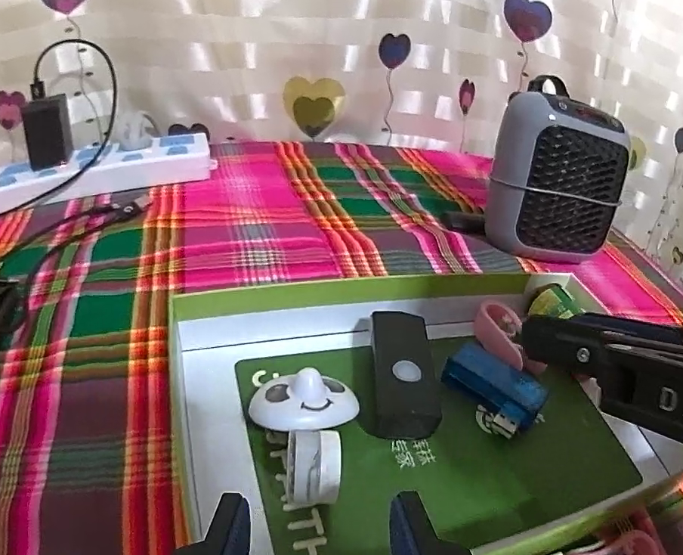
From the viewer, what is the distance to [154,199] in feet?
1.204

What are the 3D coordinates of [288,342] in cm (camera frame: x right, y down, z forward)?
(-2.7, 3.2, 23.3)

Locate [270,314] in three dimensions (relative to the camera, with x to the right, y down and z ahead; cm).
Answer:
(-3.5, 1.8, 22.4)

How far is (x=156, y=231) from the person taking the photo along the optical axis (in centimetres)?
31.7

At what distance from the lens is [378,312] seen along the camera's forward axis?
229mm

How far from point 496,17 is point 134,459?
0.589 meters

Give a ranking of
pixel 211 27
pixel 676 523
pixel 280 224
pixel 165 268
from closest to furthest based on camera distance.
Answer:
pixel 676 523, pixel 165 268, pixel 280 224, pixel 211 27

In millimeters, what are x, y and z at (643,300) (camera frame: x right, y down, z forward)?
(261, 5, 344)

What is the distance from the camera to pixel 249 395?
7.89 inches

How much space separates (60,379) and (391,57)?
46.1 centimetres

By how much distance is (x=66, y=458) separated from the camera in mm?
160

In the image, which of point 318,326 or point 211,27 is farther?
point 211,27

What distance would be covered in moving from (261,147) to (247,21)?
14.3cm

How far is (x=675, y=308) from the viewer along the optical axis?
0.349 metres

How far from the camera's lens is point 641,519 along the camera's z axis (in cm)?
16.7

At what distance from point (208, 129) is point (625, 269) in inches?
17.72

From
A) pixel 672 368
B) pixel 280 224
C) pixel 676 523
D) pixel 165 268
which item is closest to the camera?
pixel 672 368

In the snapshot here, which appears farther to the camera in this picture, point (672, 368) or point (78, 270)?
point (78, 270)

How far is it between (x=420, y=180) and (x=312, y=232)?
18.5 centimetres

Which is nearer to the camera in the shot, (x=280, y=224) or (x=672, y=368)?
(x=672, y=368)

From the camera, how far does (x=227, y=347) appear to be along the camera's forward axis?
8.86 inches

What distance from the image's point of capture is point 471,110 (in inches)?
21.89

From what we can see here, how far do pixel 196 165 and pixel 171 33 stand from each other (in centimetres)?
15.8
